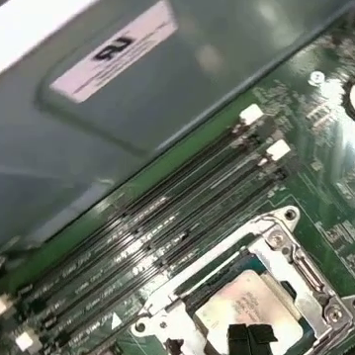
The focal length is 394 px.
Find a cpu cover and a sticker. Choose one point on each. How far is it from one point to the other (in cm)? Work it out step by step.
Cpu cover: at (311, 282), depth ≈ 19.1 cm
Sticker: at (113, 49), depth ≈ 8.5 cm
Difference in the image plane ≈ 10.1 cm
Depth difference = 19.1 - 8.5 = 10.6 cm
Distance = √(difference in the image plane² + depth difference²) = √(10.1² + 10.6²) = 14.6 cm
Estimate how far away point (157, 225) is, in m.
0.196
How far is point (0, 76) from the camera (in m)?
0.069
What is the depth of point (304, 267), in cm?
19.1
